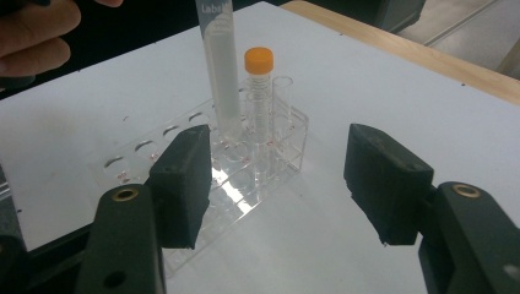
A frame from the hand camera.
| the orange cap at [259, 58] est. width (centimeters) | 2.0 |
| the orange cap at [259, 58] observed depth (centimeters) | 18.7 |
